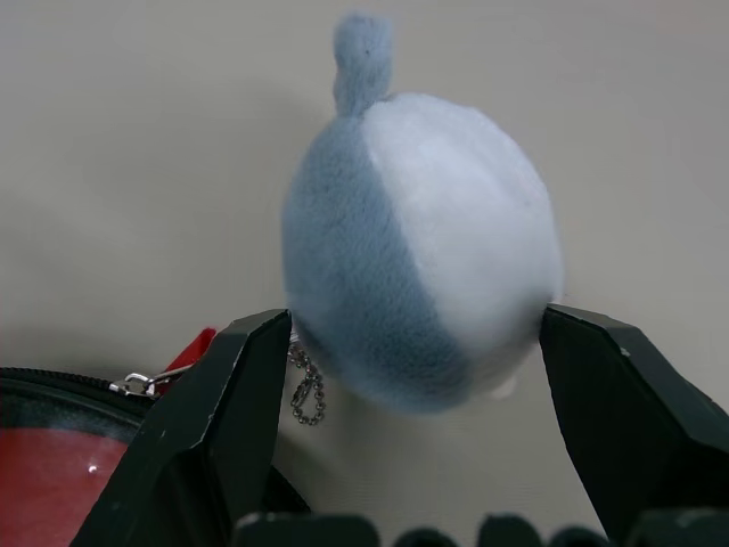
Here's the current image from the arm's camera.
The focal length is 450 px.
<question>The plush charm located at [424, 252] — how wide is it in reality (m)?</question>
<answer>0.062 m.</answer>
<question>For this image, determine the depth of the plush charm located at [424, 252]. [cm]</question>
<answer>8.2 cm.</answer>
